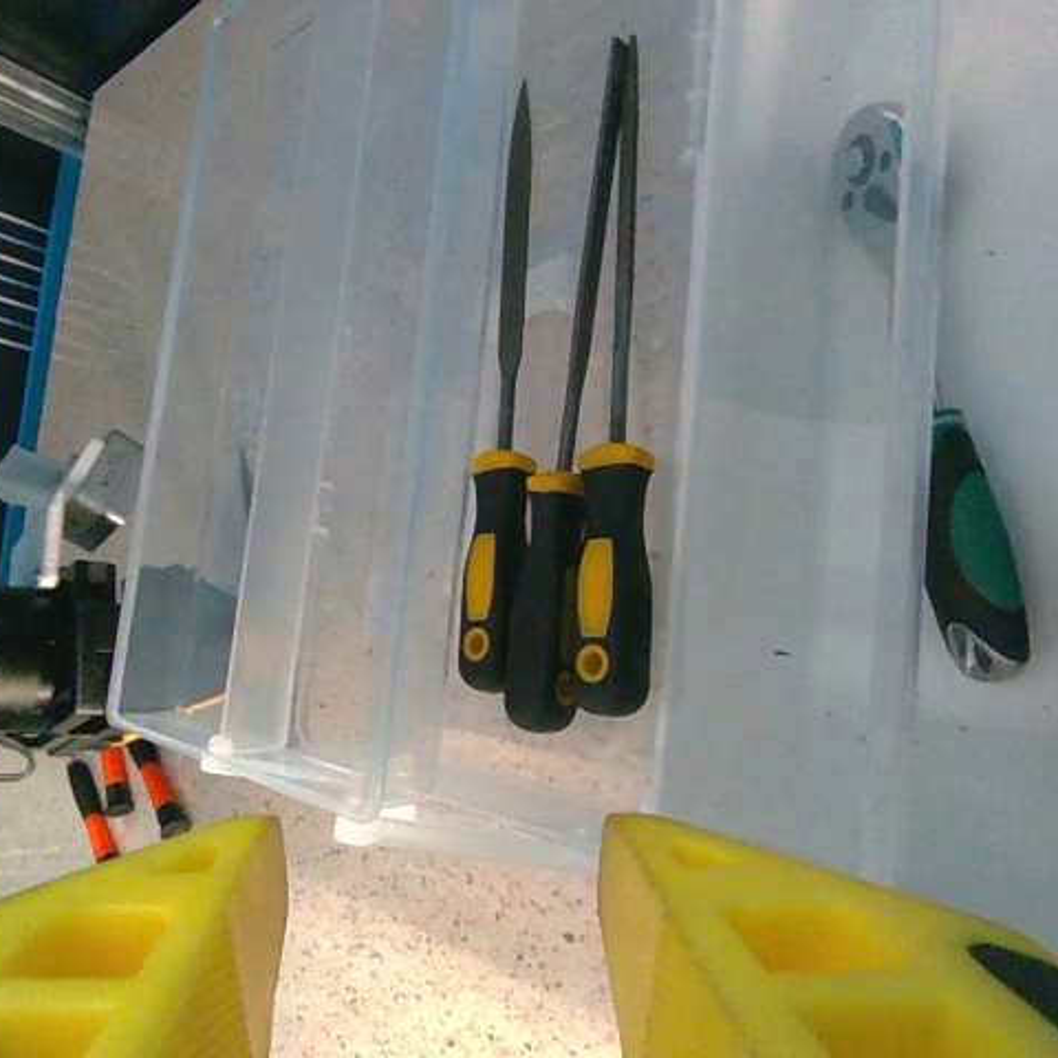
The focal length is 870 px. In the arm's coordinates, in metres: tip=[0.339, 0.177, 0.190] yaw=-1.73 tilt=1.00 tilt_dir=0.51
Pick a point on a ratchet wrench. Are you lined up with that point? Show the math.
Ratchet wrench: pixel (955, 516)
Where the gripper would land if it went straight down: (932, 802)
Error right in the picture ≈ 0.021 m
Error up in the picture ≈ 0.066 m
Picture right, in the arm's axes = (cos(yaw), sin(yaw)) = (cos(-1.73), sin(-1.73)) = (-0.159, -0.987)
Picture up, in the arm's axes = (-sin(yaw), cos(yaw)) = (0.987, -0.159)
Move = error right * picture right + error up * picture up = 0.021 * (-0.159, -0.987) + 0.066 * (0.987, -0.159) = (0.062, -0.031) m
Target = tip + move = (0.339, 0.177) + (0.062, -0.031) = (0.401, 0.146) m
Distance to move = sqrt(0.062^2 + (-0.031)^2) = 0.069 m
Lined up (within 0.02 m)? 0.069 >= 0.02, so no
